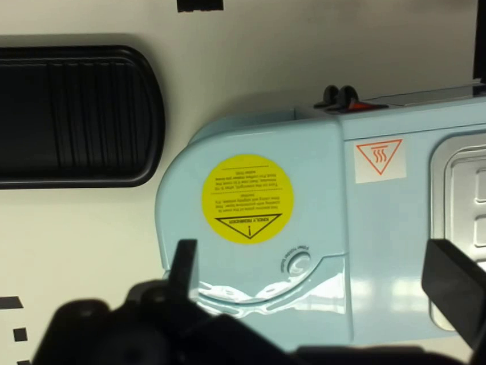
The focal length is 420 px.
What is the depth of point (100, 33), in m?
0.470
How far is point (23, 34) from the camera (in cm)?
47.3
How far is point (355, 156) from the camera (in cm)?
29.0
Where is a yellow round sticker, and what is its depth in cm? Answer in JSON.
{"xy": [247, 199], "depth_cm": 29.5}
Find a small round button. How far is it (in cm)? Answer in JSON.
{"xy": [298, 264], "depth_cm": 30.5}
